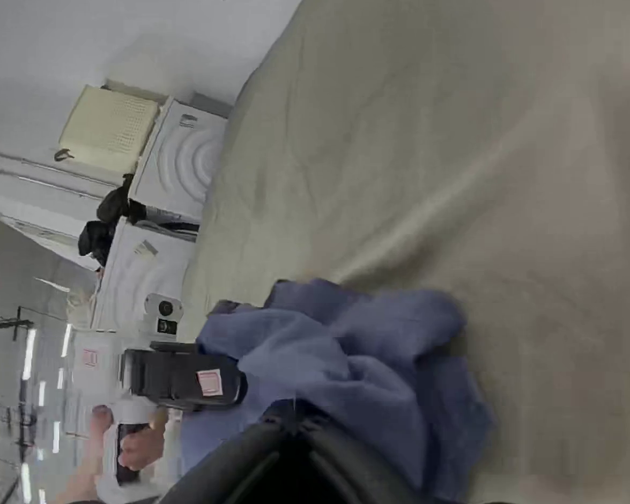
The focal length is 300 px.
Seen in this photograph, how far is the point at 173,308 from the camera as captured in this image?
0.27 m

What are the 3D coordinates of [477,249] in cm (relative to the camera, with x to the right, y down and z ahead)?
(6.4, -0.2, 11.0)

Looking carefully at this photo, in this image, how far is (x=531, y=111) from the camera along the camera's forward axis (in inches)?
3.73

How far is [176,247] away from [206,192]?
0.923 feet

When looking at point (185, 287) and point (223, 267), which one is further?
point (185, 287)

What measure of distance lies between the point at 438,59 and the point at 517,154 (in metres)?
0.09

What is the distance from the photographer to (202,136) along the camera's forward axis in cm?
130.8

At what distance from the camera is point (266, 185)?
1.283ft

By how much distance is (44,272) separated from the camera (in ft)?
10.67

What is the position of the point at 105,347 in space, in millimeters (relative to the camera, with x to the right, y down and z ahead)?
(-185, 82, 218)

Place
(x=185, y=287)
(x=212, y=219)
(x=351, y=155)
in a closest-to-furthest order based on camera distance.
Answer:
(x=351, y=155), (x=212, y=219), (x=185, y=287)

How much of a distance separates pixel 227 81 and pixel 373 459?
1566 mm

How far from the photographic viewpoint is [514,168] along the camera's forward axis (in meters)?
0.10

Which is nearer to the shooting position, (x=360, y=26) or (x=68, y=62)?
(x=360, y=26)

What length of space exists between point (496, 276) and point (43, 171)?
2.52 m

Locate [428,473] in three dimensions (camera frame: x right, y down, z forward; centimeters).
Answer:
(4.6, 8.5, 9.4)

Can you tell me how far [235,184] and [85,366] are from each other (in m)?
0.48

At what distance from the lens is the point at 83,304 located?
108.8 cm

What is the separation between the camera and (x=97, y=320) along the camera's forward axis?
95.4 centimetres

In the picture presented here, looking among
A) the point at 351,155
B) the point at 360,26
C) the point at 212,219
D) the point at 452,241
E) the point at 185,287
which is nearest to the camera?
the point at 452,241

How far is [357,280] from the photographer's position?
6.86 inches

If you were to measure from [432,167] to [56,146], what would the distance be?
2519 mm

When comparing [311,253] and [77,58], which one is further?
[77,58]
